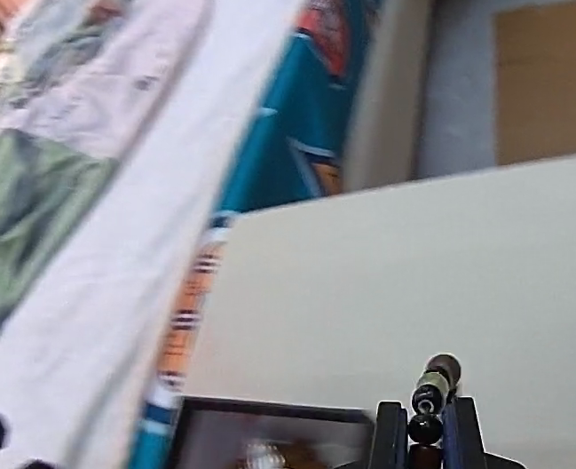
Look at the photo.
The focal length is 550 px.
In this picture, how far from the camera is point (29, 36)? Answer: Around 41.1 inches
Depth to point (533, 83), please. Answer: Around 40.1 inches
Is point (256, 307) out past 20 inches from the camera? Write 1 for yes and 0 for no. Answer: 0
